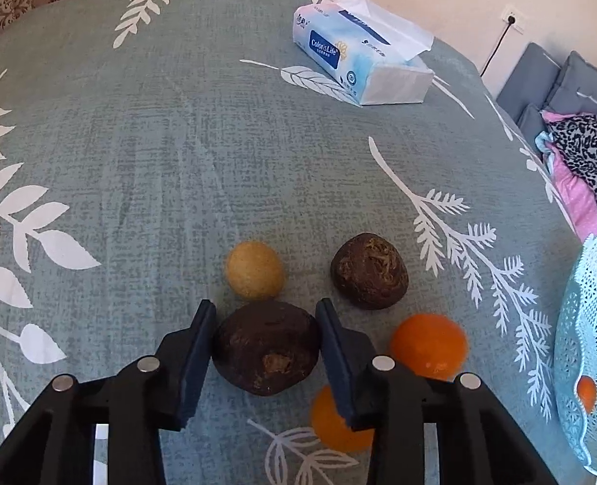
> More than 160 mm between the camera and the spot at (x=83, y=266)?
no
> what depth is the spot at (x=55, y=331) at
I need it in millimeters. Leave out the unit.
99
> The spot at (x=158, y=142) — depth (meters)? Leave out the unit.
0.161
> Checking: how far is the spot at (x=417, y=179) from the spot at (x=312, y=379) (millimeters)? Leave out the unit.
155
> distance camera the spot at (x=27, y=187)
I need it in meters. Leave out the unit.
0.122
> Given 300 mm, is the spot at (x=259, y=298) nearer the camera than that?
yes
